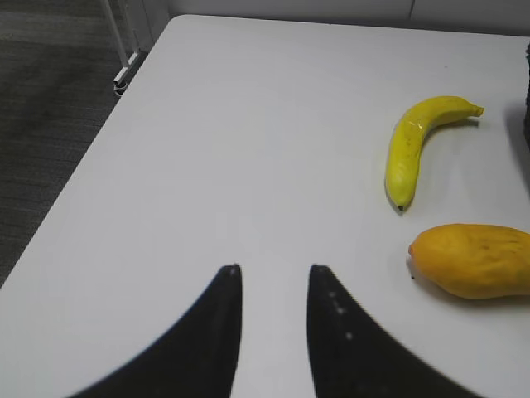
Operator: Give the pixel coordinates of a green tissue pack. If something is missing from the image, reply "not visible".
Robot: not visible
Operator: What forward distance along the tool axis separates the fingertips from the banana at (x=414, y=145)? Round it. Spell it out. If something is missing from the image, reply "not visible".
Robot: eleven inches
